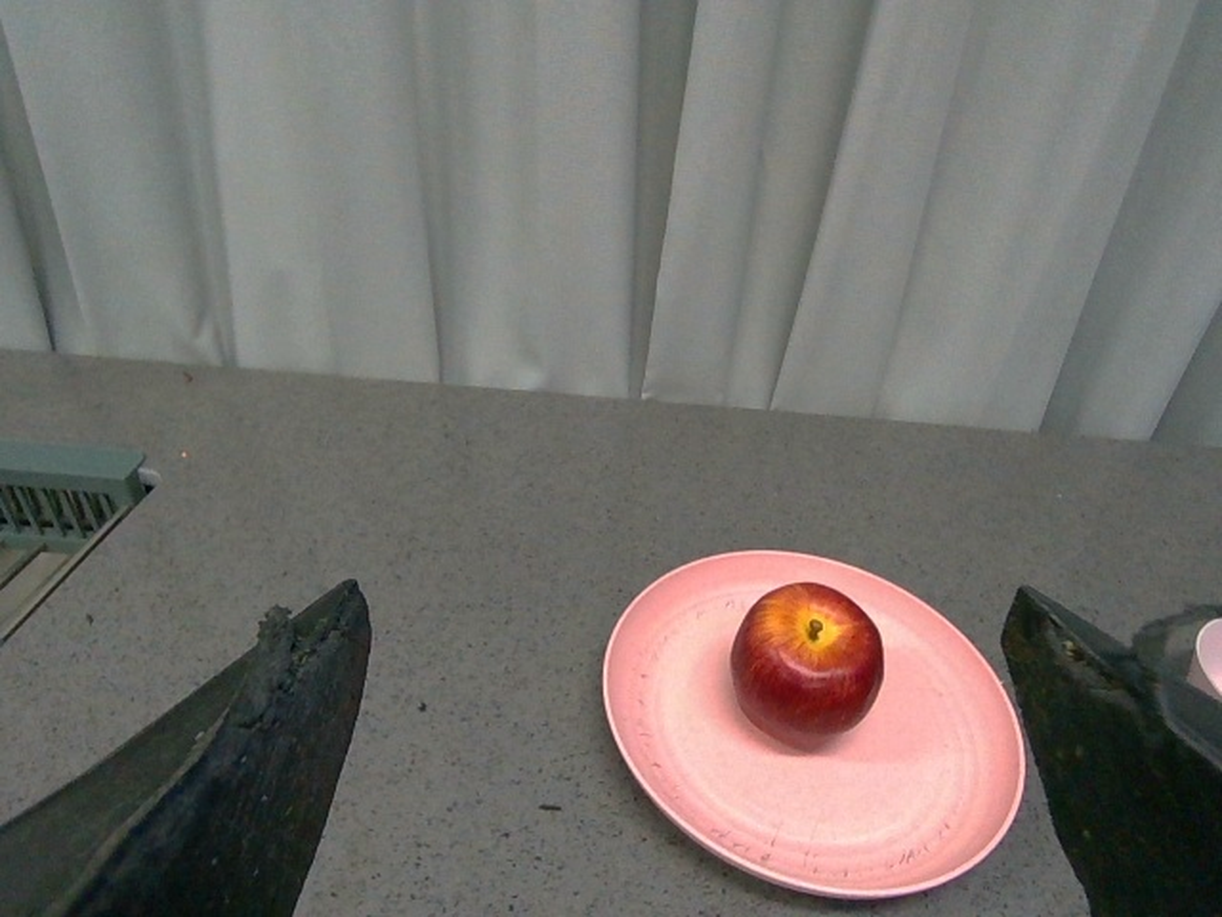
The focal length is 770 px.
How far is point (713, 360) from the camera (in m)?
0.722
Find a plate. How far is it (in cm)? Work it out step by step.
Position in the image: (884, 812)
Edges: (618, 627), (1009, 822)
Size in pixels = sqrt((1009 - 618)**2 + (822 - 627)**2) = 437 px
Physical size ~ 22.1 cm
Depth = focal length * physical size / size in pixels = 770 * 22.1 / 437 = 38.9 cm
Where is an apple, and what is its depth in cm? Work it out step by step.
Position in the image: (808, 644)
Edges: (772, 735), (842, 595)
Size in pixels = sqrt((842 - 772)**2 + (735 - 595)**2) = 157 px
Physical size ~ 8.2 cm
Depth = focal length * physical size / size in pixels = 770 * 8.2 / 157 = 40.2 cm
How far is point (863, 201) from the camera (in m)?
0.619
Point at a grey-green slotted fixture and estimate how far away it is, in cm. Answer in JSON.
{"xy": [65, 495], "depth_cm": 61.5}
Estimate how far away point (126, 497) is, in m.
0.611
